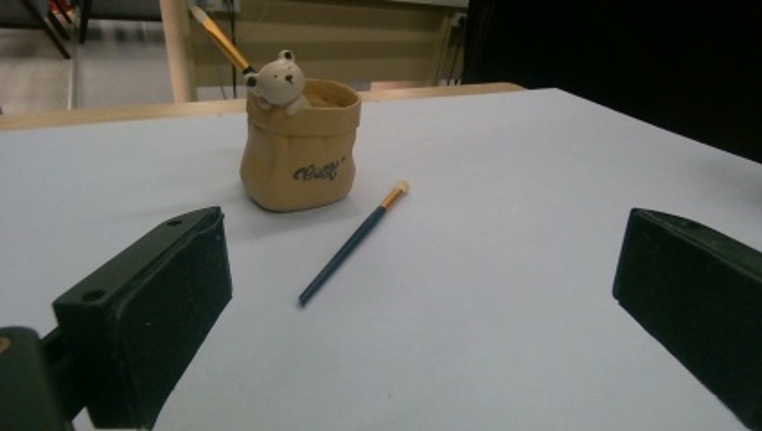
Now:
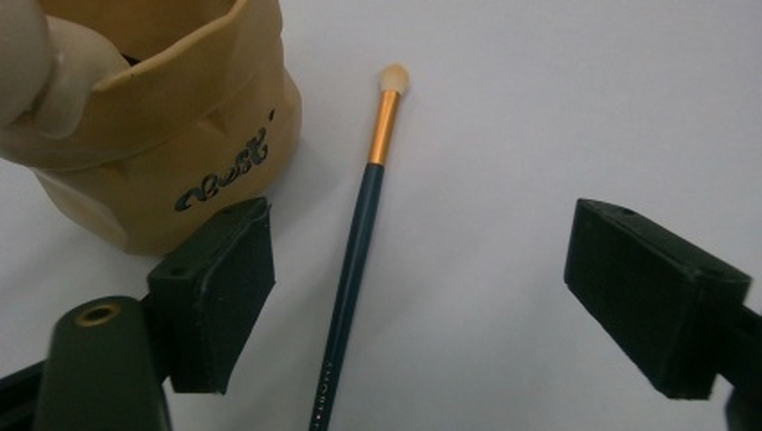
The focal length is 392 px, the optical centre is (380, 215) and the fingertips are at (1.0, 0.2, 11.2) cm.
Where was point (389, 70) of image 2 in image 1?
[400, 182]
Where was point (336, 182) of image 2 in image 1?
[359, 213]
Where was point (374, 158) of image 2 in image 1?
[383, 204]
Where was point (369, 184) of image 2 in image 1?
[376, 211]
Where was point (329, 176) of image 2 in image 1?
[357, 211]
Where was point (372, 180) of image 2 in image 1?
[377, 213]
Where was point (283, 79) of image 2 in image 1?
[351, 151]
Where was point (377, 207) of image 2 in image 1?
[375, 225]
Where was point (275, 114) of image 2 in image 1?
[344, 160]
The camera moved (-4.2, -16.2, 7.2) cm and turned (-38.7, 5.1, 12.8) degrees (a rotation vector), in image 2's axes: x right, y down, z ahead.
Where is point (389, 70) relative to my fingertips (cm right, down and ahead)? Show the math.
In image 1: (400, 182)
Lens distortion: small
Corrected for the turn = (400, 182) rotated by (38.7, -5.1, -12.8) degrees = (316, -155)
Parallax in y = -155 - 70 = -225 px
Pixels from centre = -155 - 215 = -370 px
Depth = (focal length * move down - pixels from centre * move ahead) / parallax = (392 * (-16.2) - (-370) * 7.2) / (-225) = (-6350.4 - (-2664)) / (-225) = -3686.4 / (-225) = 16.4 cm
Right of the camera = (x - centre x) * depth / focal length = (389 - 380) * 16.4 / 392 = 0.4 cm
Down from the camera = (y - centre y) * depth / focal length = (70 - 215) * 16.4 / 392 = -6.1 cm
Offset = (right, down, depth) - fingertips = (0.4, -6.1, 16.4) - (1.0, 0.2, 11.2) = (-0.6, -6.3, 5.2) cm
Between the fingers? no
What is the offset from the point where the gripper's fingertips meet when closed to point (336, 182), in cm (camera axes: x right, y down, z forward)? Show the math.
In image 1: (359, 213)
Lens distortion: small
Corrected for the turn = (359, 213) rotated by (38.7, -5.1, -12.8) degrees = (275, -89)
Parallax in y = -89 - 182 = -271 px
Pixels from centre = -89 - 215 = -304 px
Depth = (focal length * move down - pixels from centre * move ahead) / parallax = (392 * (-16.2) - (-304) * 7.2) / (-271) = (-6350.4 - (-2188.8)) / (-271) = -4161.6 / (-271) = 15.4 cm
Right of the camera = (x - centre x) * depth / focal length = (336 - 380) * 15.4 / 392 = -1.7 cm
Down from the camera = (y - centre y) * depth / focal length = (182 - 215) * 15.4 / 392 = -1.3 cm
Offset = (right, down, depth) - fingertips = (-1.7, -1.3, 15.4) - (1.0, 0.2, 11.2) = (-2.7, -1.5, 4.2) cm
Between the fingers? no
